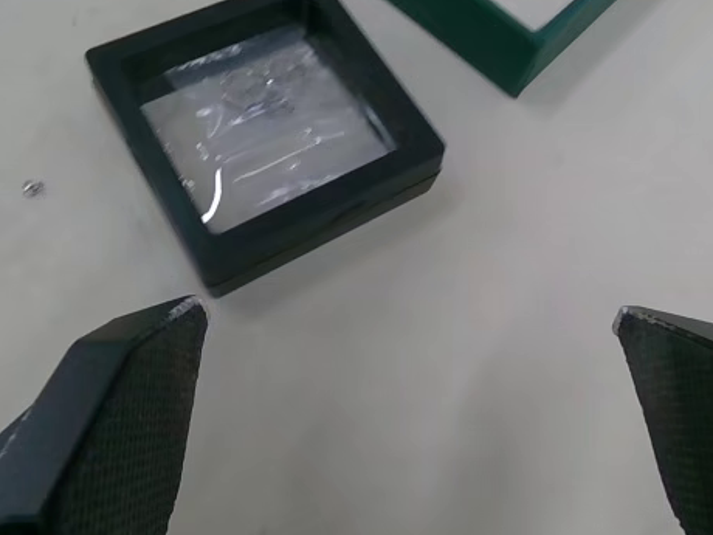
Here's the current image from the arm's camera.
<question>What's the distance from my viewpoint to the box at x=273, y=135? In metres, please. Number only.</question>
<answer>0.158</answer>
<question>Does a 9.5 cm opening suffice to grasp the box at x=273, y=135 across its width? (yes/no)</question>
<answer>Yes.</answer>
